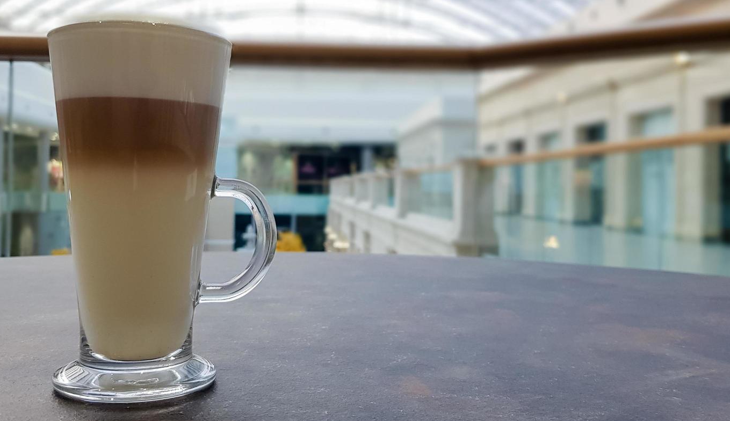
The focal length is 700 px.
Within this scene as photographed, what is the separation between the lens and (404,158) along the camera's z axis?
3.88 meters

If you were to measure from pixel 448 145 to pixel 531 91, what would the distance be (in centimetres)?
627

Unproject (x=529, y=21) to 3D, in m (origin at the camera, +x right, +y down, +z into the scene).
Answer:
(4.61, -5.31, 19.68)

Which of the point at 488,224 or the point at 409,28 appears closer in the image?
the point at 488,224

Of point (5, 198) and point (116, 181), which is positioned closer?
point (116, 181)

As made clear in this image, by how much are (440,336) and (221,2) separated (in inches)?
854

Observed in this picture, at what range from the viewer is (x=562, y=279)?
0.74 metres

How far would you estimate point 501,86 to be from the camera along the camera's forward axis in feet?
13.9

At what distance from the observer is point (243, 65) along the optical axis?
2.06 meters

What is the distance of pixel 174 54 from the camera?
1.22 feet

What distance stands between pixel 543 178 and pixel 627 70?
3618 millimetres

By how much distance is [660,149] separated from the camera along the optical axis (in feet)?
10.7

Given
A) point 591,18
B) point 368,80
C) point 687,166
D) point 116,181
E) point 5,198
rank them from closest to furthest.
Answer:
point 116,181 < point 5,198 < point 368,80 < point 687,166 < point 591,18

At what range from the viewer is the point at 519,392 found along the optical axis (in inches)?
13.7

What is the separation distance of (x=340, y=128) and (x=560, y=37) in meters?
1.70

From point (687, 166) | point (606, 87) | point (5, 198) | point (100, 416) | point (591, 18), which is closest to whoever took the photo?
point (100, 416)

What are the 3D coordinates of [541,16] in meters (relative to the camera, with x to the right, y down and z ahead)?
(4.77, -5.25, 19.03)

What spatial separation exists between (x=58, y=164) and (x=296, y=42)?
167cm

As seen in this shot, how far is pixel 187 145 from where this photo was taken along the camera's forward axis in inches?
15.2

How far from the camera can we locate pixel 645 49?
202cm

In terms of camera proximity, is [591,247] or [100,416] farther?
[591,247]

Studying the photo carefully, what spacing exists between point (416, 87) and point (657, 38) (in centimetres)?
96

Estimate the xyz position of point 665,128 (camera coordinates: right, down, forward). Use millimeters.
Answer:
(3854, -1053, 9069)
